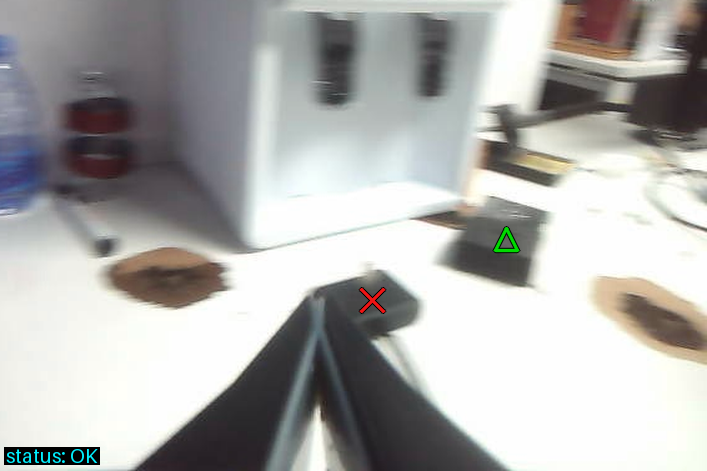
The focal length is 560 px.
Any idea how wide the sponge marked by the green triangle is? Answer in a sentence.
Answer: I'd say 0.061 m.
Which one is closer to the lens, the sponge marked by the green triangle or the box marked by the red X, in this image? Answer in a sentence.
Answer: I'd say the box.
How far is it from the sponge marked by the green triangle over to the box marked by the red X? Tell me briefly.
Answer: 0.148 m
